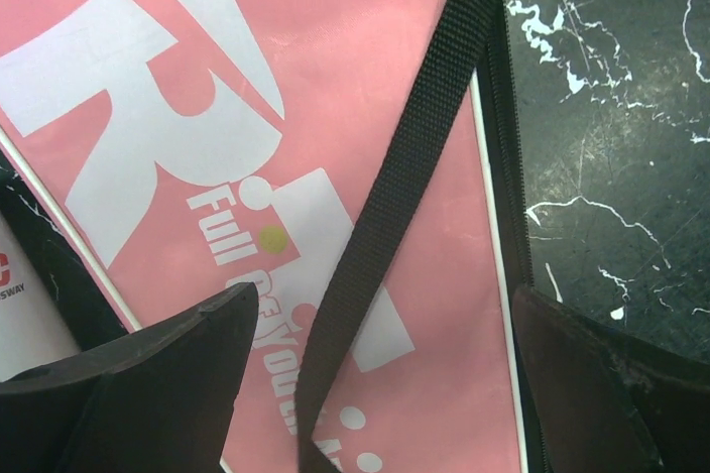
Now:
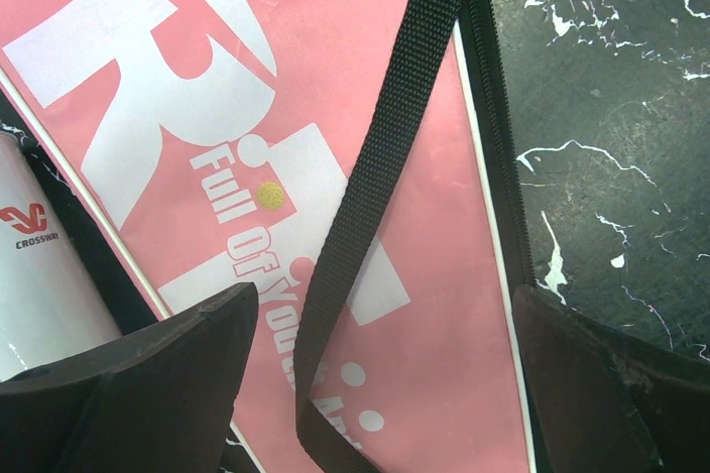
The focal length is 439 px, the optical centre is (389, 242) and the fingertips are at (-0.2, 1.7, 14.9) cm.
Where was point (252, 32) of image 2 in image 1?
[259, 72]
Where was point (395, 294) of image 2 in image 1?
[400, 342]
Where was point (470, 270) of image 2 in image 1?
[476, 320]
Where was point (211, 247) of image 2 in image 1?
[207, 289]
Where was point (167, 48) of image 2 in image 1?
[165, 82]
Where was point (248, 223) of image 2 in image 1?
[248, 266]
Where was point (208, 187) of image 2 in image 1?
[206, 227]
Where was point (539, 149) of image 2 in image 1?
[546, 204]
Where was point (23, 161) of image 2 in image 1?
out of view
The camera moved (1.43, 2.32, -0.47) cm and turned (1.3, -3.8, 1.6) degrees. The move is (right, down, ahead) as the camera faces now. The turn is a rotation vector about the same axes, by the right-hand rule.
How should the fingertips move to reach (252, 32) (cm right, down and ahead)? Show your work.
Same point in image 1: (259, 72)
Lens distortion: small
Corrected for the turn = (259, 72) rotated by (-1.3, 3.8, -1.6) degrees = (287, 89)
Shift in y = 89 − 32 = 57 px
Pixels from centre = 89 − 242 = -153 px
Depth = (focal length × move down − pixels from centre × move ahead) / shift = (439 × 2.32 − (-153) × (-0.47)) / 57 = (1018.48 − 71.91) / 57 = 946.57 / 57 = 16.6 cm
Right of the camera = (x − centre x) × depth / focal length = (252 − 389) × 16.6 / 439 = -5.2 cm
Down from the camera = (y − centre y) × depth / focal length = (32 − 242) × 16.6 / 439 = -7.9 cm
Offset = (right, down, depth) − fingertips = (-5.2, -7.9, 16.6) − (-0.2, 1.7, 14.9) = (-5.0, -9.6, 1.7) cm
If I closed now, would that point be between the fingertips? no
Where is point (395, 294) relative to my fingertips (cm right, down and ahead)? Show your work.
Same point in image 1: (400, 342)
Lens distortion: small
Corrected for the turn = (400, 342) rotated by (-1.3, 3.8, -1.6) degrees = (432, 352)
Shift in y = 352 − 294 = 58 px
Pixels from centre = 352 − 242 = 110 px
Depth = (focal length × move down − pixels from centre × move ahead) / shift = (439 × 2.32 − 110 × (-0.47)) / 58 = (1018.48 − (-51.7)) / 58 = 1070.18 / 58 = 18.5 cm
Right of the camera = (x − centre x) × depth / focal length = (395 − 389) × 18.5 / 439 = 0.3 cm
Down from the camera = (y − centre y) × depth / focal length = (294 − 242) × 18.5 / 439 = 2.2 cm
Offset = (right, down, depth) − fingertips = (0.3, 2.2, 18.5) − (-0.2, 1.7, 14.9) = (0.5, 0.5, 3.6) cm
If I closed now, would that point be between the fingertips? no
